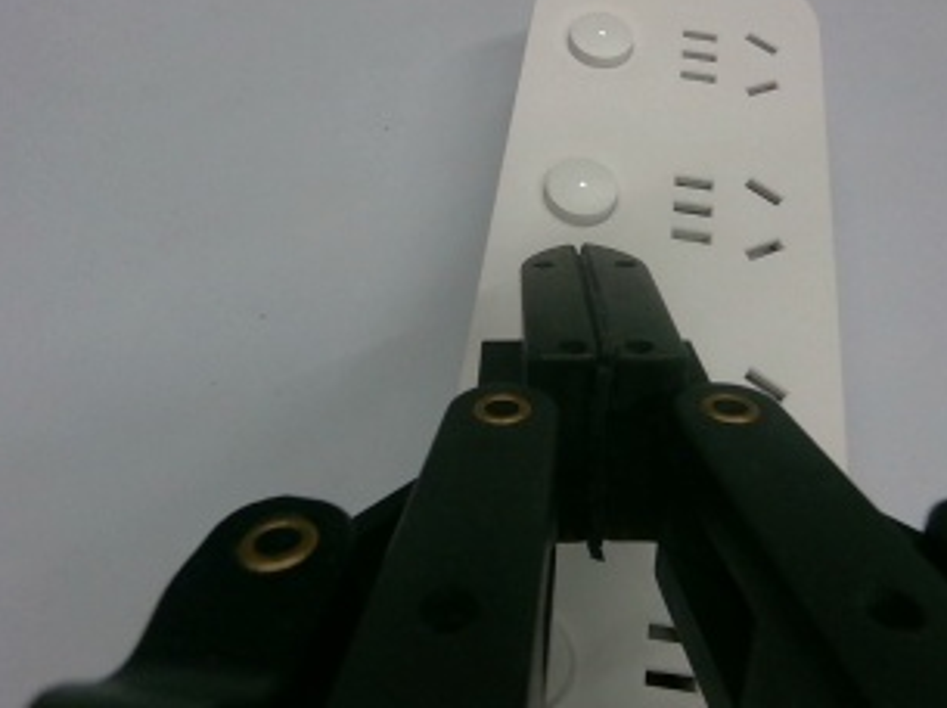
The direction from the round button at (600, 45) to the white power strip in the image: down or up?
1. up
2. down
2.
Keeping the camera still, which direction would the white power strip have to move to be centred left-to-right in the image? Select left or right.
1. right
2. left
2.
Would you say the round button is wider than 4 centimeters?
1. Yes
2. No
2.
